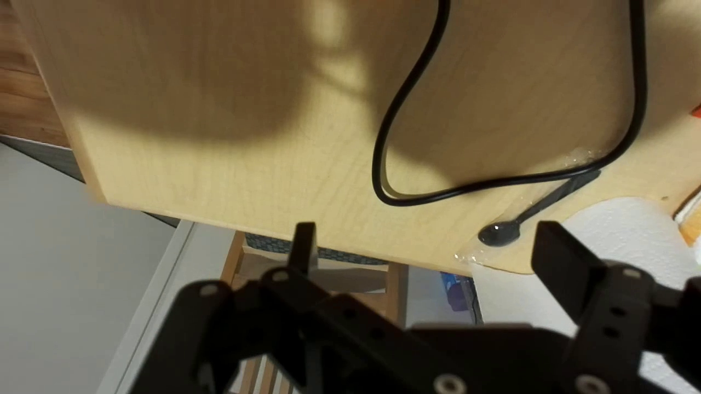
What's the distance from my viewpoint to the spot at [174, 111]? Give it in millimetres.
354
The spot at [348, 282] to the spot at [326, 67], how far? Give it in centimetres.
87.3
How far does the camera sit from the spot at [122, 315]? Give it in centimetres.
145.6
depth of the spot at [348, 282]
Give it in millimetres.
1115
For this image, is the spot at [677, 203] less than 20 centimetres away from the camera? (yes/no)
no
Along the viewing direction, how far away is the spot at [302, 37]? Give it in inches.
11.5
